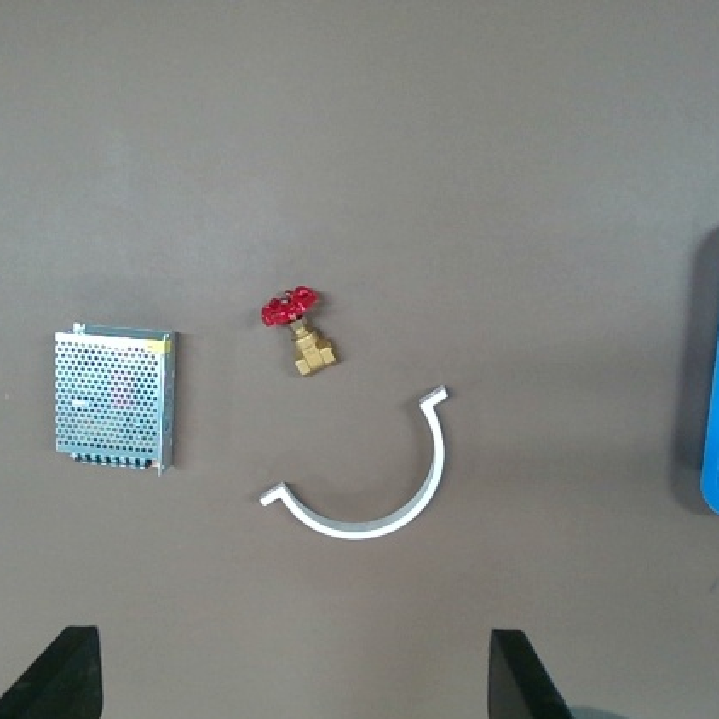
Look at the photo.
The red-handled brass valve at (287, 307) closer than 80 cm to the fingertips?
yes
